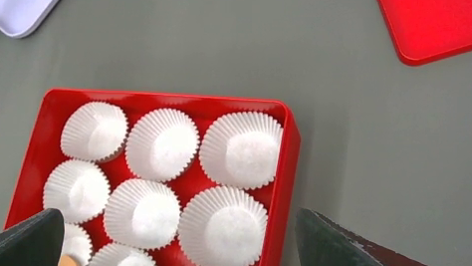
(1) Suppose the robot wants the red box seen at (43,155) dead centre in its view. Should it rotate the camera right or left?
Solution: left
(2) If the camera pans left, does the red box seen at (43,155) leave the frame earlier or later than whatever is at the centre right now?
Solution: later
